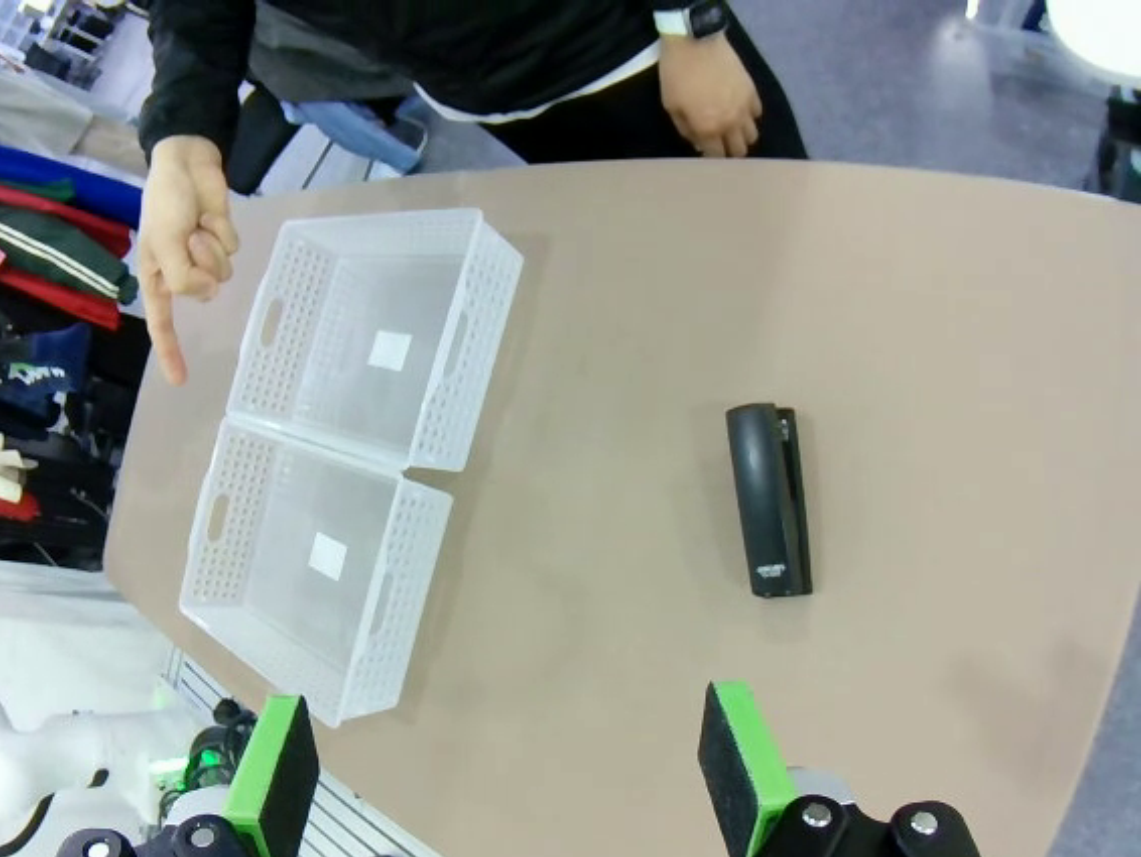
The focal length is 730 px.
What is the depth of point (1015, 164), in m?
1.08
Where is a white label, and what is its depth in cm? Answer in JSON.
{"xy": [390, 347], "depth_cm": 69.0}
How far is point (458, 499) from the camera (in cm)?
61.0
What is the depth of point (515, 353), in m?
0.60
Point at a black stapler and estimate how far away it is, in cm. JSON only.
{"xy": [763, 428], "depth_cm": 40.7}
